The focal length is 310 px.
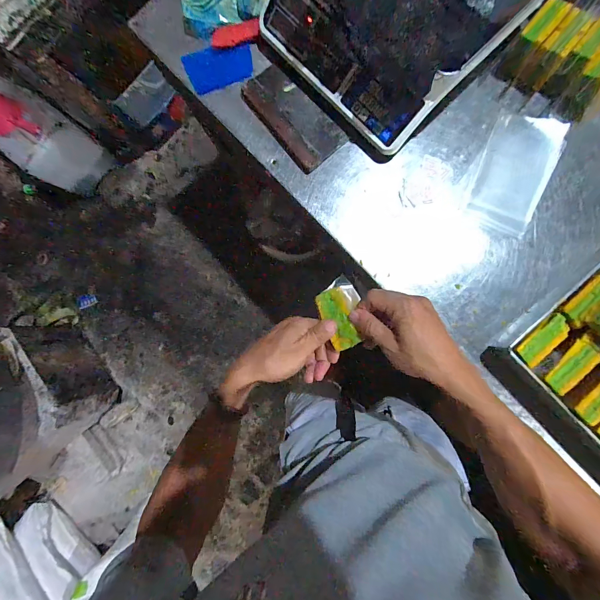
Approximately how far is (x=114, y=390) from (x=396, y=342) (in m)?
1.374

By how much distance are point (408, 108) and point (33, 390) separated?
130.5 centimetres

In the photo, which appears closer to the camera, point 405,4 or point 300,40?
point 405,4

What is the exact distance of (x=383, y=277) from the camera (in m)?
0.539

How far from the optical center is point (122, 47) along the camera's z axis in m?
0.973

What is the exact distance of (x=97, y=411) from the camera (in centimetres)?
126.2

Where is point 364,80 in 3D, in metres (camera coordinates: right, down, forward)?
(0.102, -0.344, 0.489)

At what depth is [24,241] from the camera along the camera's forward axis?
125.6cm

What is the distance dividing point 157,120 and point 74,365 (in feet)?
3.482

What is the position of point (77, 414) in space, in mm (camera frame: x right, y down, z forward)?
(-823, 422, 1153)

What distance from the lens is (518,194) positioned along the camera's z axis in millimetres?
524

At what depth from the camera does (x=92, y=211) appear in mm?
1465

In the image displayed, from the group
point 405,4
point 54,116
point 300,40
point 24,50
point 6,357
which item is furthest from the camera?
point 54,116

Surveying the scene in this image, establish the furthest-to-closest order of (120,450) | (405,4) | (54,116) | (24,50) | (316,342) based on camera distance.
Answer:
(120,450)
(54,116)
(24,50)
(405,4)
(316,342)

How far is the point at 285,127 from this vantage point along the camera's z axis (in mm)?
561

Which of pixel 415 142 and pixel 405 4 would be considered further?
pixel 415 142

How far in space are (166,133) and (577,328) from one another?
5.197ft

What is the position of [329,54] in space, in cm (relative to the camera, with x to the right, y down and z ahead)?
(4.7, -39.0, 49.5)

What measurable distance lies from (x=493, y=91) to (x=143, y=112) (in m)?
1.315

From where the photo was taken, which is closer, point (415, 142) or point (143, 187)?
point (415, 142)

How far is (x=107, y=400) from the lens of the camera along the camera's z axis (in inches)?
51.01

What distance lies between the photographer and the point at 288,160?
1.844ft

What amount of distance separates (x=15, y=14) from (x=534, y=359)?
4.276 ft
